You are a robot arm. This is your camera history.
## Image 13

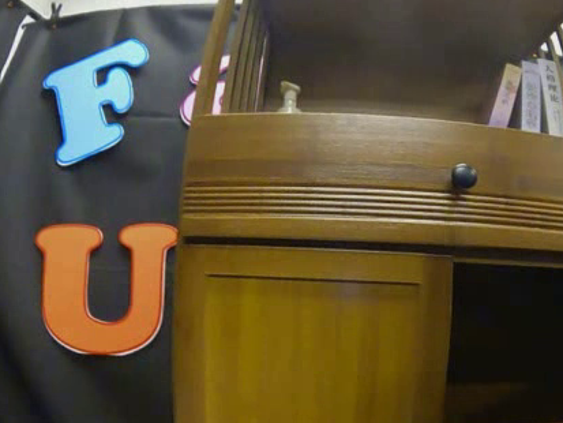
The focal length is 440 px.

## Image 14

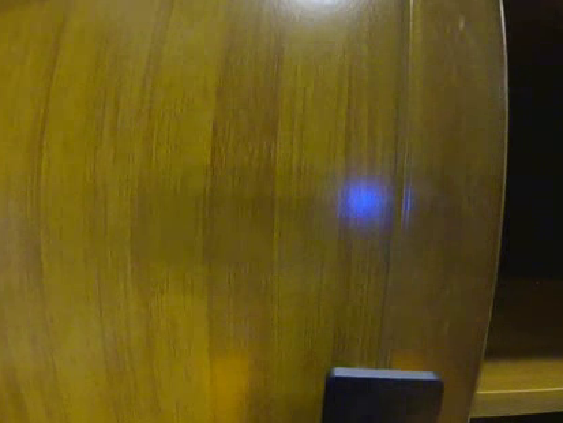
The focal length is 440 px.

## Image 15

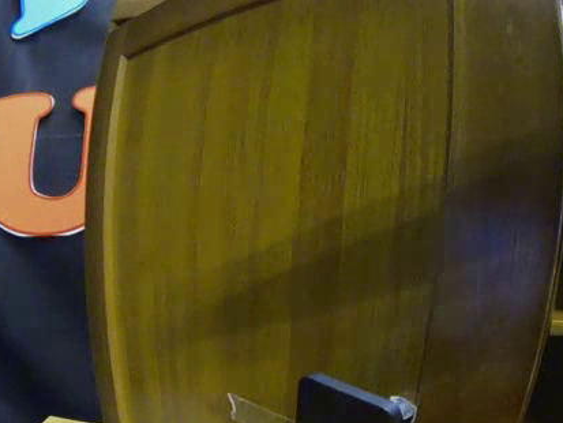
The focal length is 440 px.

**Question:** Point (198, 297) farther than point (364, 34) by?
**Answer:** 58mm

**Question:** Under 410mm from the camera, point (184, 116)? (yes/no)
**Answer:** yes

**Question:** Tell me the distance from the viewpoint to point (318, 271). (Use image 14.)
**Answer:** 126mm

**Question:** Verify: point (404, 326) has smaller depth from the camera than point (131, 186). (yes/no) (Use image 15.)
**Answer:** yes

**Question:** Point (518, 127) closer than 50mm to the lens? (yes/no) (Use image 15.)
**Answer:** no

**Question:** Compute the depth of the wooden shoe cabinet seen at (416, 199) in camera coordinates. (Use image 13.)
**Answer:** 398mm

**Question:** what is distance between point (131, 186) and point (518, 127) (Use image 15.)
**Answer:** 198mm

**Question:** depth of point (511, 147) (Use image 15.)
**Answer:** 105mm

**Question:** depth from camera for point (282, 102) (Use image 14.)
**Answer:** 125mm

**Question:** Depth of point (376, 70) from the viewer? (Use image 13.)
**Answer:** 870mm

